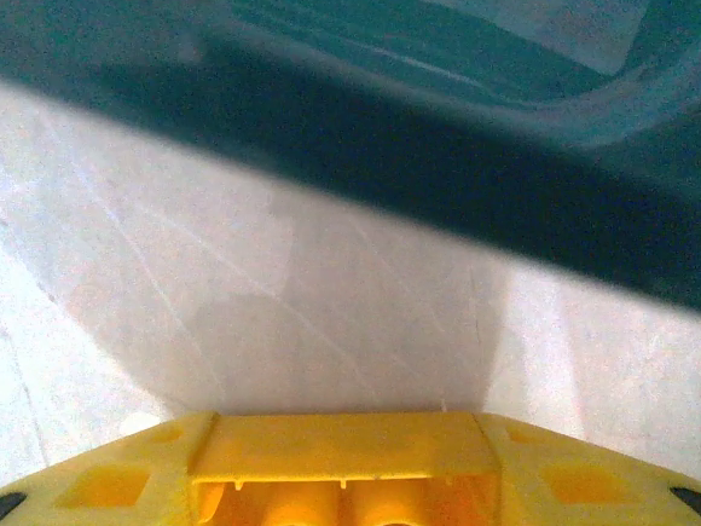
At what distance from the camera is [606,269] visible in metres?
0.092

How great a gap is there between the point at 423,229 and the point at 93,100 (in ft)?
0.215

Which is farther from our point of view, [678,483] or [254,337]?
[254,337]

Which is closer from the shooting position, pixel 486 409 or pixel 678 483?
pixel 678 483

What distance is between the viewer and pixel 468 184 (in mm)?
89

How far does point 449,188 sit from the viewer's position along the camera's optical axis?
8.9 cm

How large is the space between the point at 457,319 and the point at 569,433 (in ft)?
0.110

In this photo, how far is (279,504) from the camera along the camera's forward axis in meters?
0.075

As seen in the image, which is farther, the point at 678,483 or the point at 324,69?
the point at 324,69

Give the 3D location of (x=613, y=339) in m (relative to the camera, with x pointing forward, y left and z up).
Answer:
(0.094, -0.052, -0.015)

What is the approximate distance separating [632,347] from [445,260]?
4.1 centimetres

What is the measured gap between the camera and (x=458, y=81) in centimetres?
8.6

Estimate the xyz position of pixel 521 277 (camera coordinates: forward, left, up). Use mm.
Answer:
(92, -33, -3)

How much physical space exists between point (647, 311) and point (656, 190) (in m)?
0.023

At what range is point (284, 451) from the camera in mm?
78

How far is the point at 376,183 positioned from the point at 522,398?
2.03 inches

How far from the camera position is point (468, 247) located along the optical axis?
0.091 meters

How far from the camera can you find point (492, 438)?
0.079 metres

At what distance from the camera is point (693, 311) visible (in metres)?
0.093

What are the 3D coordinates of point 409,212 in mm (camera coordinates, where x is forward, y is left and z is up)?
(89, -11, 10)

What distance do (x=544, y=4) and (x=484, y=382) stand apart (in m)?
0.071
